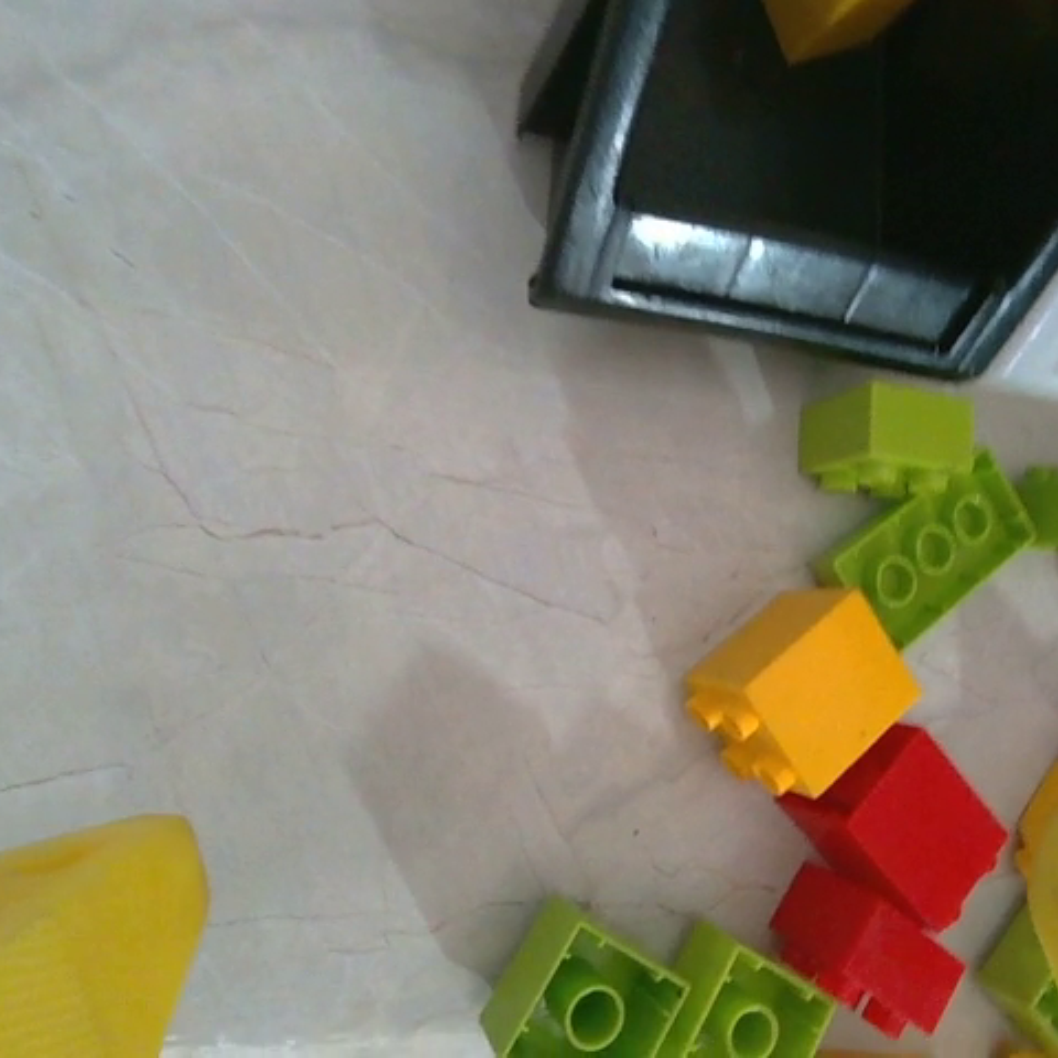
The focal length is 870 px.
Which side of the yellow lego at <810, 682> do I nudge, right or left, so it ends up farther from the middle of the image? Left
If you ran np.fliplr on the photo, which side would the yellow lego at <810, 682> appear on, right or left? Left
